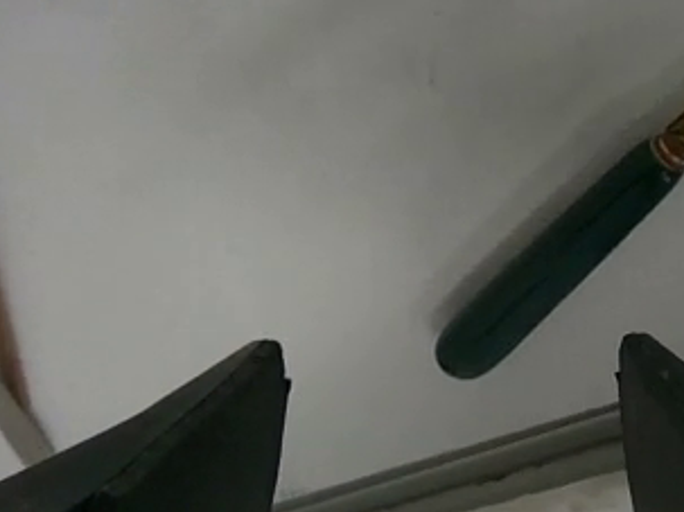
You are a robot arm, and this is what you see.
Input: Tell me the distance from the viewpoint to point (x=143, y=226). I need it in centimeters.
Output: 24 centimeters.
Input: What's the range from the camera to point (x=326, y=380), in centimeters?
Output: Maybe 25 centimeters.
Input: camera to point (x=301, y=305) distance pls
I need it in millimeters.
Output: Roughly 234 millimeters.
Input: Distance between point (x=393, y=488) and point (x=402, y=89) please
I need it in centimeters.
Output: That's roughly 14 centimeters.
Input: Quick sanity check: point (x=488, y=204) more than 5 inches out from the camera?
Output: Yes.
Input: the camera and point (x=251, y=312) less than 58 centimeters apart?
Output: Yes.
